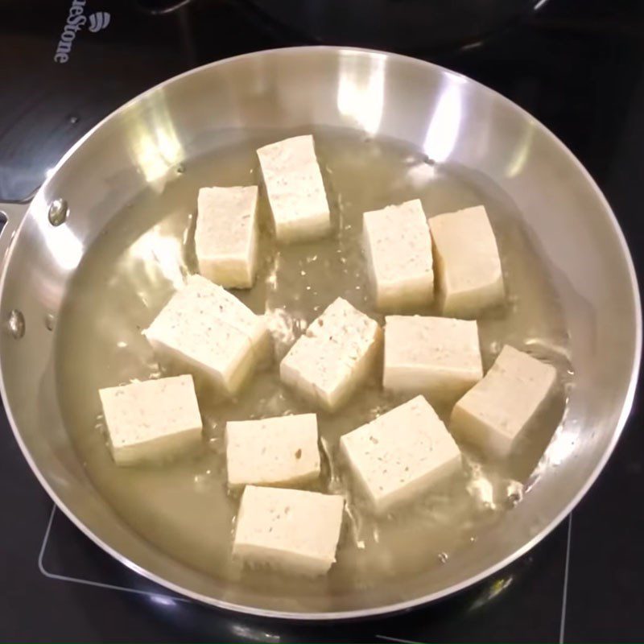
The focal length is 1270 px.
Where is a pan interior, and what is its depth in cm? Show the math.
Pixel: (292, 303)
Endpoints: (59, 363), (566, 359)
Apparent size = √((566 − 59)² + (363 − 359)²) = 507 px
Actual size ≈ 22.9 cm
Distance from the camera = focal length × actual size ÷ apparent size = 1270 × 22.9 ÷ 507 = 57.4 cm
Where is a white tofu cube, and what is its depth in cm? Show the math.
Pixel: (209, 333)
Endpoints: (164, 307), (256, 361)
Apparent size = √((256 − 164)² + (361 − 307)²) = 107 px
Actual size ≈ 4.6 cm
Distance from the camera = focal length × actual size ÷ apparent size = 1270 × 4.6 ÷ 107 = 54.6 cm
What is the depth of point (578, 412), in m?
0.546
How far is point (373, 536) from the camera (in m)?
0.523
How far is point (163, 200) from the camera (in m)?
0.612
